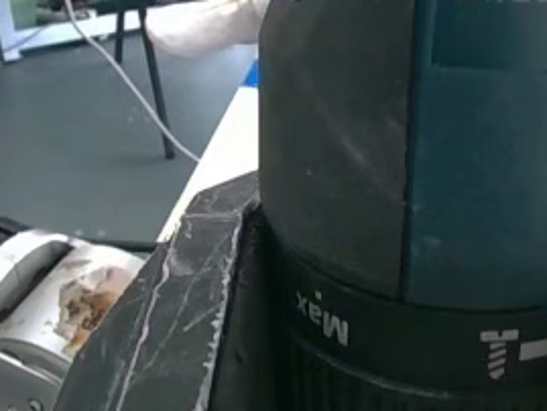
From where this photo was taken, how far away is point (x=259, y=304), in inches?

3.1in, roughly.

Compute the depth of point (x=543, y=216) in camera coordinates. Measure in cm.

Somewhere near 6.4cm.

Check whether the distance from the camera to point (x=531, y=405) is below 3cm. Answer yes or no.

No

